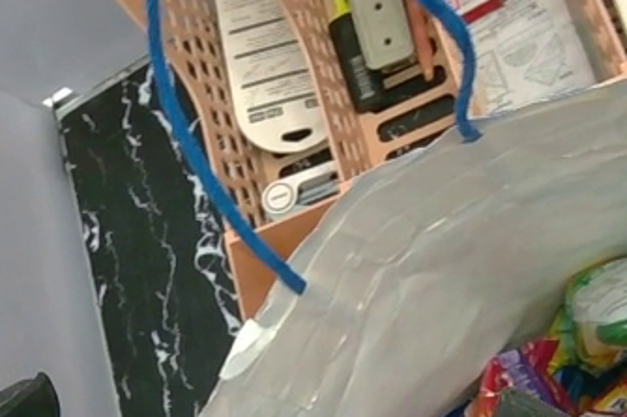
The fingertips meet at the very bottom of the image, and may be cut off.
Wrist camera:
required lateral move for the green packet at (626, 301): right
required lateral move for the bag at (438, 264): right
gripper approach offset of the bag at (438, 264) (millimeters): 119
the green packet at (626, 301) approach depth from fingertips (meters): 0.104
